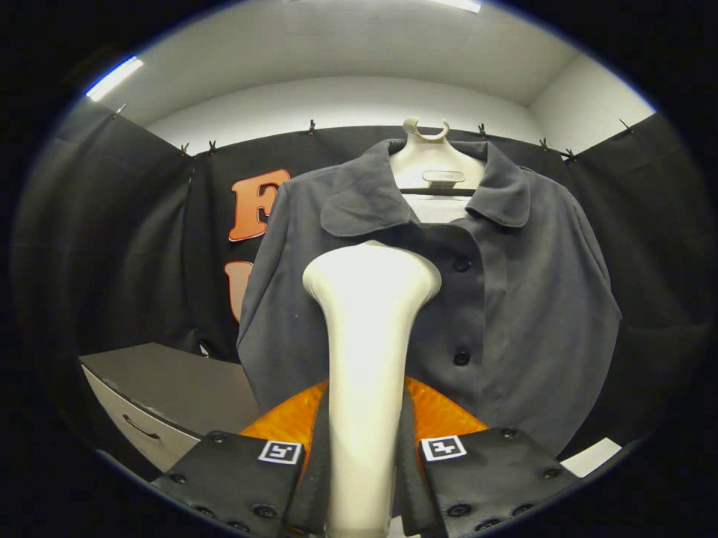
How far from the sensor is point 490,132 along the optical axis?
38.95 inches

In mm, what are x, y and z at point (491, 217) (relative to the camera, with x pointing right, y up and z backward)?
(128, 57, -203)

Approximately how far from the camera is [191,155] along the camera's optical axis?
0.972 m

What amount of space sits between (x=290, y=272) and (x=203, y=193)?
1.069 m

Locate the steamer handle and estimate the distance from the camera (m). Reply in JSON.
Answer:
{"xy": [368, 359], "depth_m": 0.109}

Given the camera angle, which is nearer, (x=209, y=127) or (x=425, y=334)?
(x=425, y=334)

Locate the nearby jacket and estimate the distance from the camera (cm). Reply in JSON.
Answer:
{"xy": [521, 298], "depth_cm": 19.4}

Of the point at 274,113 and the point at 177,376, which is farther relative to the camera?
the point at 274,113

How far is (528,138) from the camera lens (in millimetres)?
984

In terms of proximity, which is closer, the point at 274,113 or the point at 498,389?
the point at 498,389

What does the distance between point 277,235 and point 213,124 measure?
1.530 metres

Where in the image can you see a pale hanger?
(430, 161)

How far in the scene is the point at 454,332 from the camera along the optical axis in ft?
0.623

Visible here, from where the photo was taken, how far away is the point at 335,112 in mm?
1017

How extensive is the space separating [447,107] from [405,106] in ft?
0.862

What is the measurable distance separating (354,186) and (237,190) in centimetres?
95.0

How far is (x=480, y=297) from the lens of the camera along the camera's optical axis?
189 mm

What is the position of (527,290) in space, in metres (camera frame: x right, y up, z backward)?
(0.167, -0.024, -0.195)

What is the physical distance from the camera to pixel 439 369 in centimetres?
18.4

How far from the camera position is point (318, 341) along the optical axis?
0.207m
